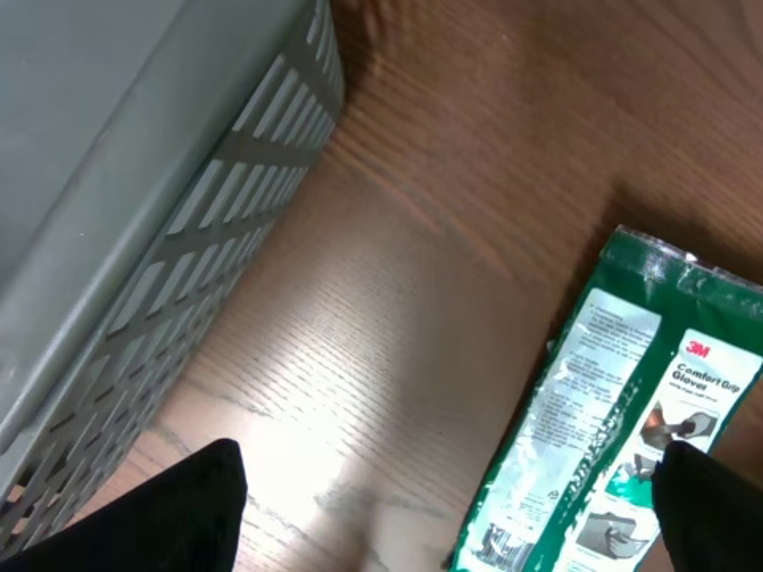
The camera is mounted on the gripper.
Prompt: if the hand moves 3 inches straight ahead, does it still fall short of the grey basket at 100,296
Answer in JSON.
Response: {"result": false}

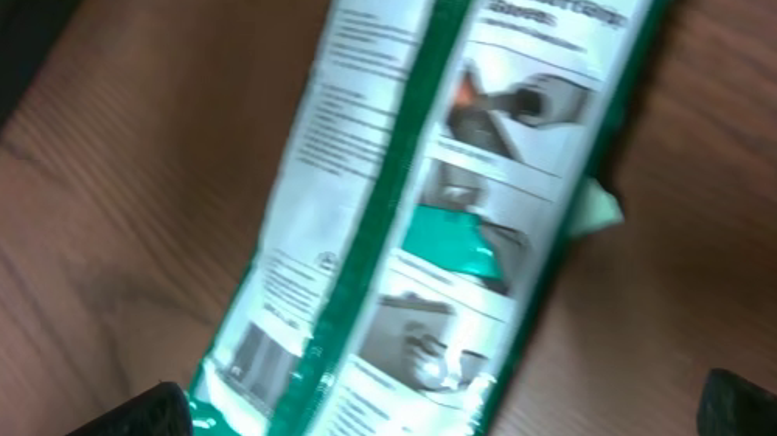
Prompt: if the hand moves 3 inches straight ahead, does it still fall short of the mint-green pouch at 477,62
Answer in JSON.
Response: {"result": true}

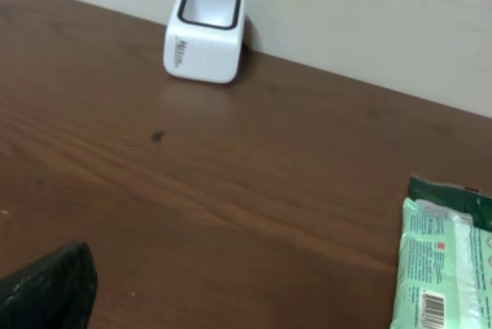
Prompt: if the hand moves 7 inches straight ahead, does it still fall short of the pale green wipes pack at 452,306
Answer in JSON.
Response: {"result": false}

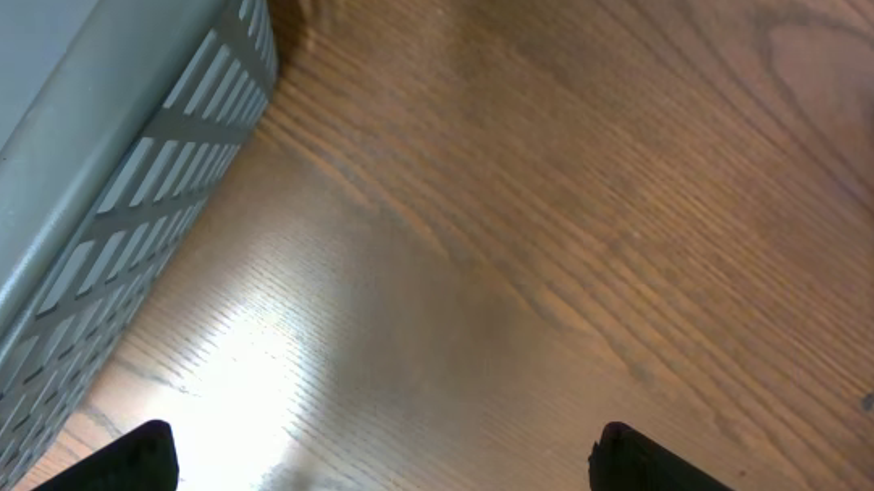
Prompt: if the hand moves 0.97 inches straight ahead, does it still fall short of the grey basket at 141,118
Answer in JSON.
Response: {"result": true}

